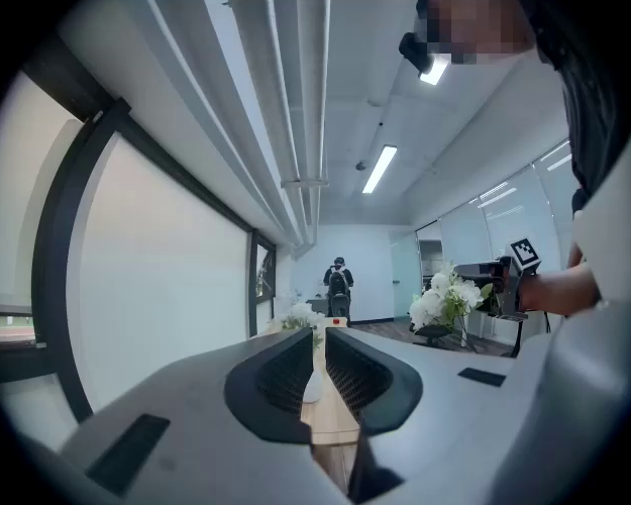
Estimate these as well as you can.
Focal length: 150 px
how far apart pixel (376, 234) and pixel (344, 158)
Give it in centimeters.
197.3 centimeters
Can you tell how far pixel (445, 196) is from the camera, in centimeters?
234.1 centimeters
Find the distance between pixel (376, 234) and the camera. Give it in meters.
3.618 meters
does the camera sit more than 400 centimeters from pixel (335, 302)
no
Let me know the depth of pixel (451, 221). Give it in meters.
2.377 meters
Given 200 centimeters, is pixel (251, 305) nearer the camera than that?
yes
